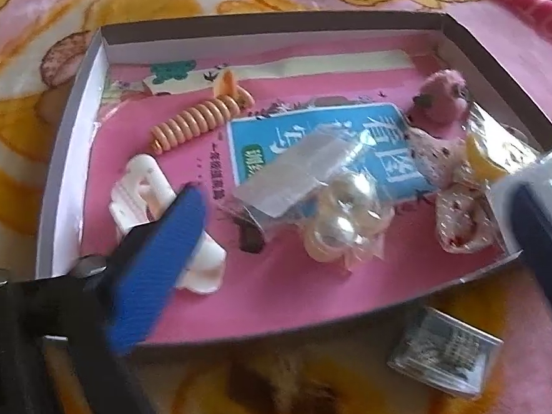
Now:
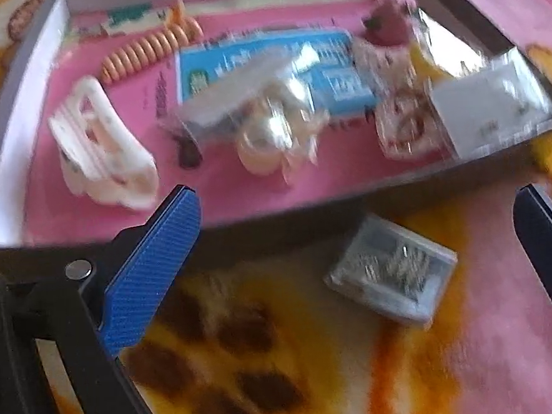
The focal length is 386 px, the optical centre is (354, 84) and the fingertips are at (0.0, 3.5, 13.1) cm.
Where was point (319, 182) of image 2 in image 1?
[380, 273]
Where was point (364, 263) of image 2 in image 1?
[425, 350]
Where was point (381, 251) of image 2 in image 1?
[438, 338]
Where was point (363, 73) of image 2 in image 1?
[416, 159]
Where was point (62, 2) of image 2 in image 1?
[101, 52]
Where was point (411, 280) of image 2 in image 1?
[463, 361]
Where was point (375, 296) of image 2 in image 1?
[432, 376]
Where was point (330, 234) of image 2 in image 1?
[391, 321]
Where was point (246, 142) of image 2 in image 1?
[316, 238]
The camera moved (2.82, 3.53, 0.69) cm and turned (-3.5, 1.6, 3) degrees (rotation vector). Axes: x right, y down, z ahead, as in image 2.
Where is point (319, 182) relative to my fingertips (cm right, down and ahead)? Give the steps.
In image 1: (380, 273)
Lens distortion: too large to triangulate
Estimated depth ≈ 18.1 cm
Right of the camera = (x - centre x) × depth / focal length = (319 - 354) × 18.1 / 386 = -1.6 cm
Down from the camera = (y - centre y) × depth / focal length = (182 - 84) × 18.1 / 386 = 4.6 cm
Offset = (right, down, depth) - fingertips = (-1.6, 4.6, 18.1) - (0.0, 3.5, 13.1) = (-1.6, 1.1, 5.0) cm
If I closed now, would that point be between the fingertips? no
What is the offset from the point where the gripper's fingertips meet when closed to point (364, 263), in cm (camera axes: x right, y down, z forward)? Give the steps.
In image 1: (425, 350)
Lens distortion: too large to triangulate
Estimated depth ≈ 13.2 cm
Right of the camera ≈ 0.4 cm
Down from the camera ≈ 6.6 cm
Offset = (right, down, depth) - fingertips = (0.4, 6.6, 13.2) - (0.0, 3.5, 13.1) = (0.4, 3.1, 0.1) cm
If I closed now, would that point be between the fingertips? no
